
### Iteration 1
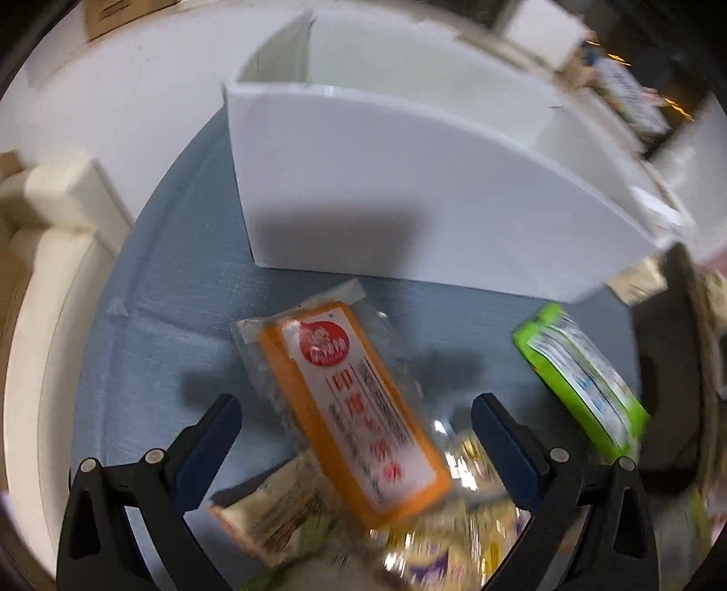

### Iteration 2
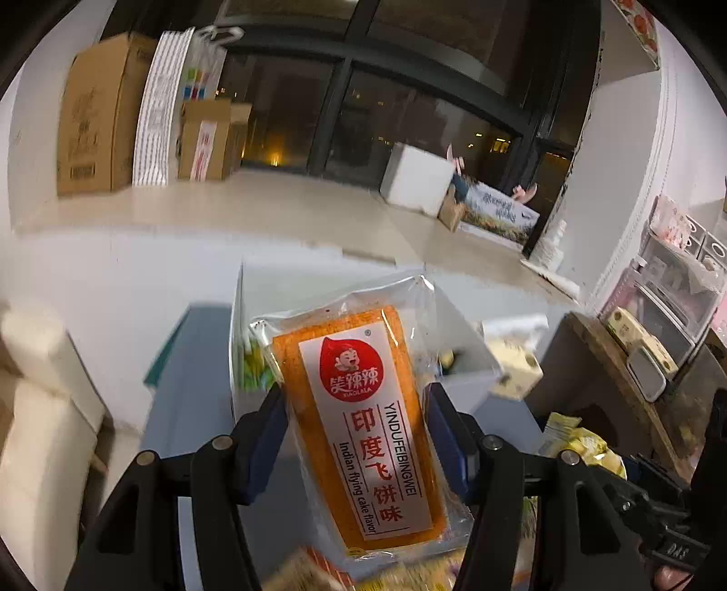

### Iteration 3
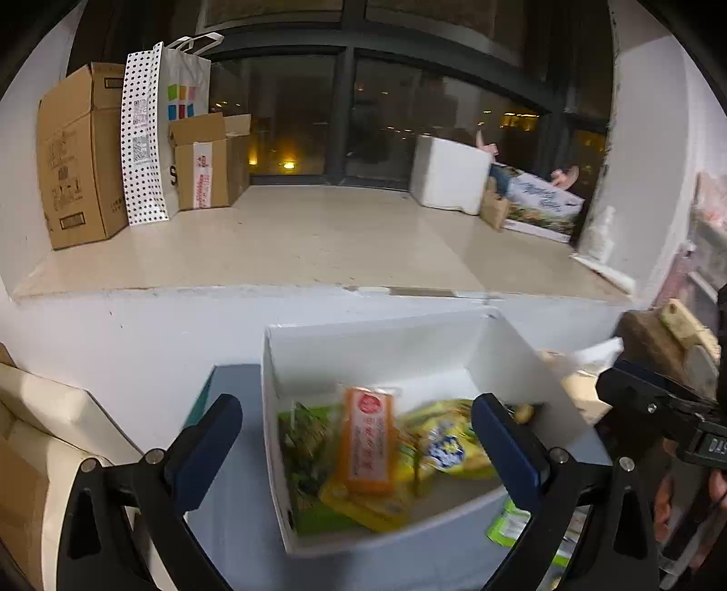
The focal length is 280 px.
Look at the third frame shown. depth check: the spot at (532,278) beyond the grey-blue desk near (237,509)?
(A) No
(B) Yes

B

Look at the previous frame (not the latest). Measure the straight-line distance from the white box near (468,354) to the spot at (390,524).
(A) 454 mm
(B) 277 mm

B

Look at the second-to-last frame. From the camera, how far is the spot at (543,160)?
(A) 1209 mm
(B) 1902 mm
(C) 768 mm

C

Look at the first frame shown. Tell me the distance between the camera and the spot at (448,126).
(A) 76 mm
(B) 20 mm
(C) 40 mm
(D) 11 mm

A

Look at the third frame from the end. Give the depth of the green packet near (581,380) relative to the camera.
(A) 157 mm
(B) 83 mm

A

